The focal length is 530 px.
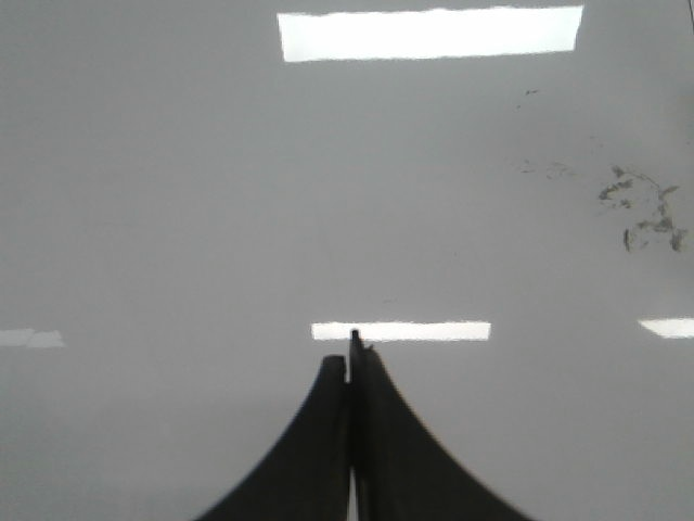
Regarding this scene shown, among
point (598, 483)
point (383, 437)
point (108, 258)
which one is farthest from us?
point (108, 258)

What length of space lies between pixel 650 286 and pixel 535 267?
0.072 m

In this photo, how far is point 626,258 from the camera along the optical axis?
0.345m

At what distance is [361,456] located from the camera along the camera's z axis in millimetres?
90

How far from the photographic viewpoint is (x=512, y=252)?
0.348 m

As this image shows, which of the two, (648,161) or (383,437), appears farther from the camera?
(648,161)

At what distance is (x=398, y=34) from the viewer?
37.8cm

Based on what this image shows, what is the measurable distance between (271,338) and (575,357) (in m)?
0.190

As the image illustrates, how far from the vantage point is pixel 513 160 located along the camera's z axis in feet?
1.179

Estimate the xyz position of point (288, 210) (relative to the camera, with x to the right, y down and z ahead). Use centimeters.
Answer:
(-3.7, -2.5, 35.7)

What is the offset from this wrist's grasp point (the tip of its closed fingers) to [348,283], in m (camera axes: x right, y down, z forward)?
(0.000, -0.009, 0.230)

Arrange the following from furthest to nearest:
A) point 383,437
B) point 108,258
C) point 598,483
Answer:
point 108,258 → point 598,483 → point 383,437

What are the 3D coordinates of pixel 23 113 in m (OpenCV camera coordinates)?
(-0.223, -0.093, 0.374)

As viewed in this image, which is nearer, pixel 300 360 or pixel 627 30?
pixel 300 360

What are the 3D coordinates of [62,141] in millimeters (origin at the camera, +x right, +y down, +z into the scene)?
(-193, -73, 370)

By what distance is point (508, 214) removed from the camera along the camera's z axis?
352 mm

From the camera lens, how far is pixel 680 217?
350 mm

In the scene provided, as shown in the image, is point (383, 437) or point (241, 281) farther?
point (241, 281)

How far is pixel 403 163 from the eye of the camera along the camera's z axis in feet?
1.184

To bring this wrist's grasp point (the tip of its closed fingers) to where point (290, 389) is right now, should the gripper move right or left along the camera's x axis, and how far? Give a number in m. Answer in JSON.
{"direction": "left", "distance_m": 0.037}

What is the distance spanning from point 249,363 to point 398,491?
0.284 metres

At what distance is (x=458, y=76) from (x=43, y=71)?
0.953 feet

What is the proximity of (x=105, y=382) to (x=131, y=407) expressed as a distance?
0.92 inches

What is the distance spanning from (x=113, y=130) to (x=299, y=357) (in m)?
0.202

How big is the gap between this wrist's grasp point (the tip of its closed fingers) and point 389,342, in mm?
225

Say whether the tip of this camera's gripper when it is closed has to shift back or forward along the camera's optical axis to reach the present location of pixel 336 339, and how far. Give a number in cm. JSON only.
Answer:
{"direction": "forward", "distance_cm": 22.4}

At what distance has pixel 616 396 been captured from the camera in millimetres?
329
